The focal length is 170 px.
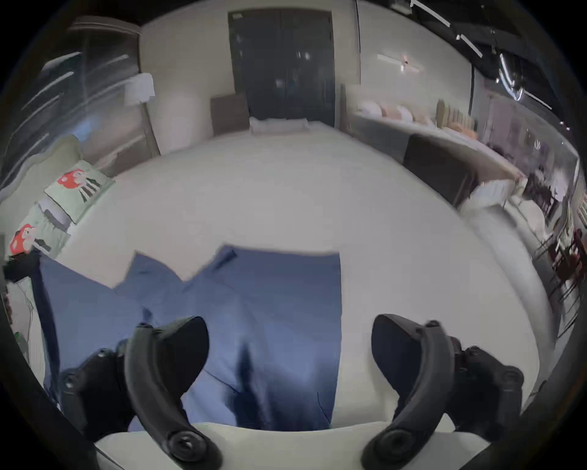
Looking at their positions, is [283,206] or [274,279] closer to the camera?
[274,279]

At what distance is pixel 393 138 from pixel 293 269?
6.074ft

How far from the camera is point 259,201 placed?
1.070ft

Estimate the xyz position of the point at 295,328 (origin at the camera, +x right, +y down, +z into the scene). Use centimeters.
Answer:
(0.2, 8.9, 15.4)

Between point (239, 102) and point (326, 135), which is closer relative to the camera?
point (326, 135)

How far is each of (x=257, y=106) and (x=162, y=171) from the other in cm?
209.9

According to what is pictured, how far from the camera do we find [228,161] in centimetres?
52.2

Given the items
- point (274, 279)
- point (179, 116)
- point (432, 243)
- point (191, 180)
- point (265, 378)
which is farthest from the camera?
point (179, 116)

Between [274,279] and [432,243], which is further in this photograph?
[432,243]

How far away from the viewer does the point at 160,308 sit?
0.161m

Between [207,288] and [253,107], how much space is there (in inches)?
104.05

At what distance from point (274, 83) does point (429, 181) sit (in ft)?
7.524

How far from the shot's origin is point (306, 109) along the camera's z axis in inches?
85.14

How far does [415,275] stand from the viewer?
19.2cm

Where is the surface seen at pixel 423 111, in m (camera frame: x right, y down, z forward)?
(2.325, -2.232, 1.995)

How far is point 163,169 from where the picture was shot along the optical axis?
59.7cm

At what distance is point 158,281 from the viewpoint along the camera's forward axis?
0.192m

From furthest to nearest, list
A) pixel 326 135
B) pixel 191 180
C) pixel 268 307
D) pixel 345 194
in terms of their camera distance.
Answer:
pixel 326 135 → pixel 191 180 → pixel 345 194 → pixel 268 307

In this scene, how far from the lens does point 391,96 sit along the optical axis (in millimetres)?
1885

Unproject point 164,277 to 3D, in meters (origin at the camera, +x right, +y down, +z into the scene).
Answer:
(-0.182, 0.058, 0.198)

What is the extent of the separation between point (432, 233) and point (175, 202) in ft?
1.814

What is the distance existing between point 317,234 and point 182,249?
21.6 cm

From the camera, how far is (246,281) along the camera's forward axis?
191 millimetres
